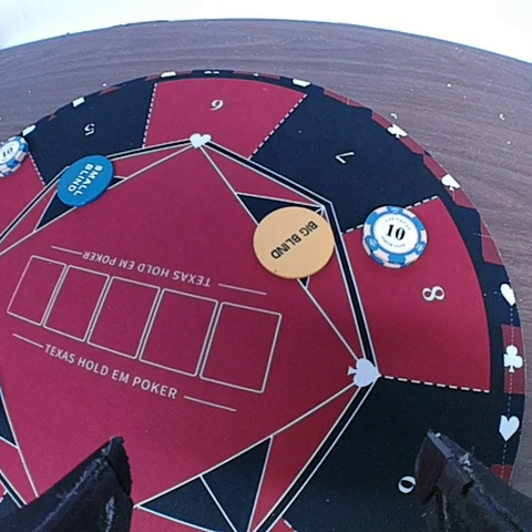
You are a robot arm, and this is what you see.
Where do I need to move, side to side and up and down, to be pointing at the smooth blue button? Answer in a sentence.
Getting the TCP in line with the smooth blue button takes 143 mm to the left and 41 mm up.
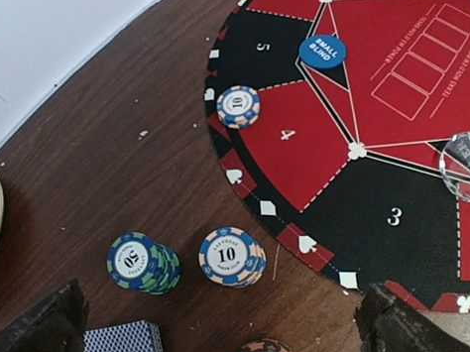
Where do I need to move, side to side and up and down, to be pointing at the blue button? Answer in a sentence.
Getting the TCP in line with the blue button takes 102 mm to the right and 32 mm up.
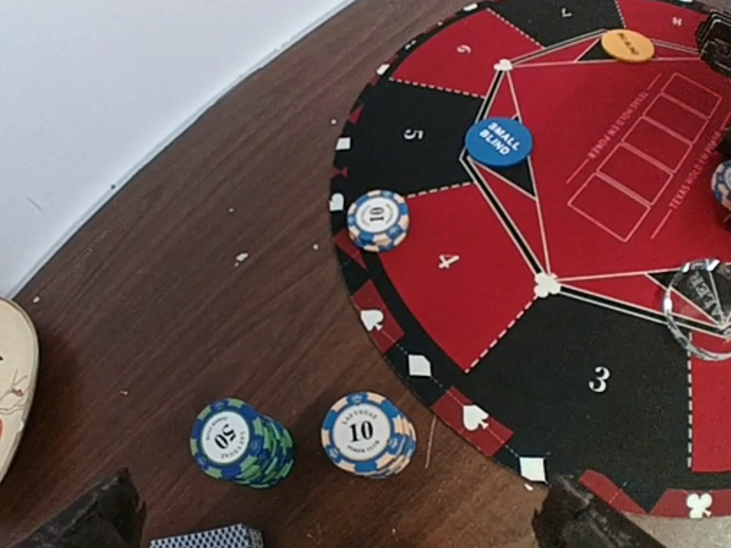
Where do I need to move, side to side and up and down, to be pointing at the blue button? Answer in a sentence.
Getting the TCP in line with the blue button takes 113 mm to the right and 28 mm up.
